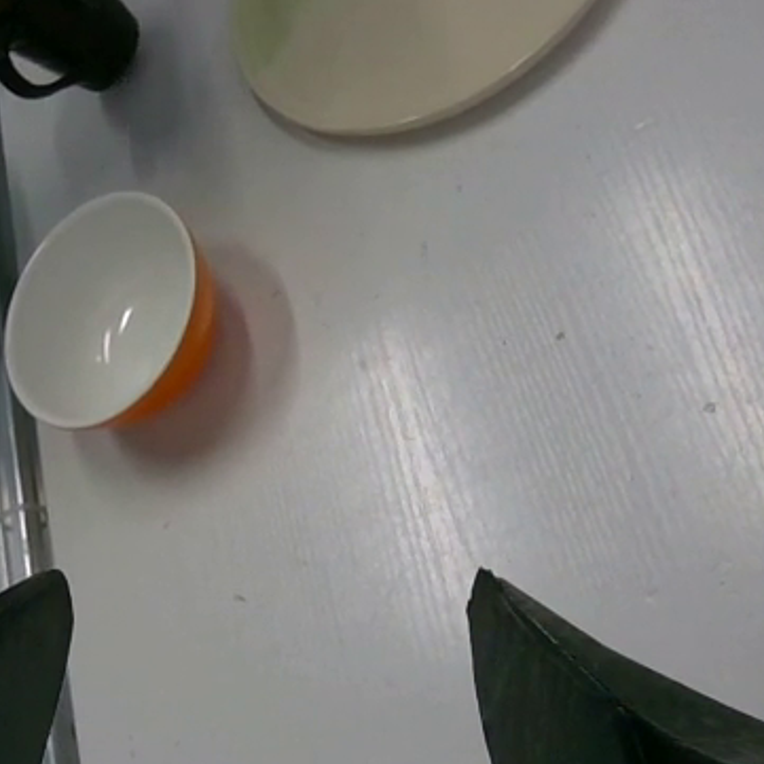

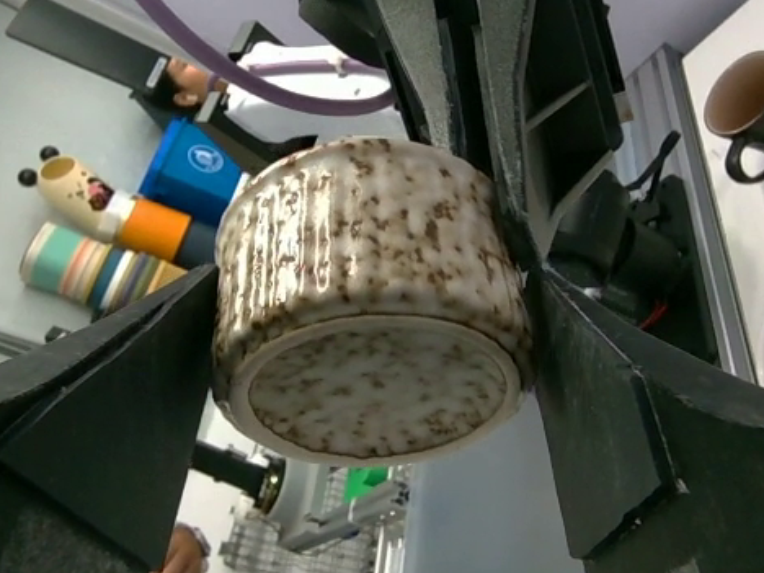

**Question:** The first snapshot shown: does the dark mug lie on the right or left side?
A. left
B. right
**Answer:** A.

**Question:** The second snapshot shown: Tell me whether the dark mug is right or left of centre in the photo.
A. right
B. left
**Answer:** A.

